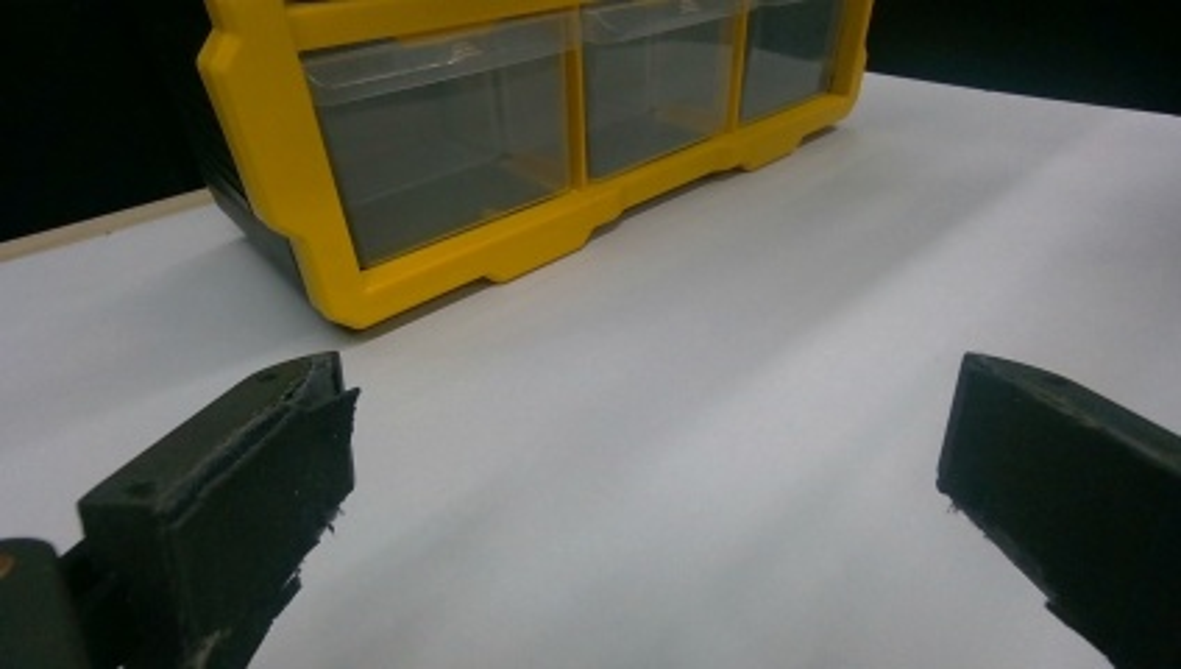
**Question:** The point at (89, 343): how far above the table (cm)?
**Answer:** Its height is 0.0 cm.

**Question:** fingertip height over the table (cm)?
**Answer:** I'd estimate 7.6 cm.

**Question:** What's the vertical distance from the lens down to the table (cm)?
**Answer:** The camera is at 15.1 cm.

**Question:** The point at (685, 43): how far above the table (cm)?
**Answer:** Its height is 8.1 cm.

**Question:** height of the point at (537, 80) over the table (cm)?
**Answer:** Its height is 8.2 cm.

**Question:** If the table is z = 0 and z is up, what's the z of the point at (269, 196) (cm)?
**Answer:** Its height is 7.2 cm.

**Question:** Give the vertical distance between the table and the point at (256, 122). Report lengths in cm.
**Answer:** Its height is 9.5 cm.

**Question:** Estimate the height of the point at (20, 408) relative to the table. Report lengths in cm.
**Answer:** Its height is 0.0 cm.

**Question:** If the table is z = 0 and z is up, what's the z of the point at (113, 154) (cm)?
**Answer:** Its height is 2.7 cm.

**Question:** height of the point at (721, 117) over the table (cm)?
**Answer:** It's 3.5 cm up.

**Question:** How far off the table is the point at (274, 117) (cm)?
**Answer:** Its height is 9.5 cm.

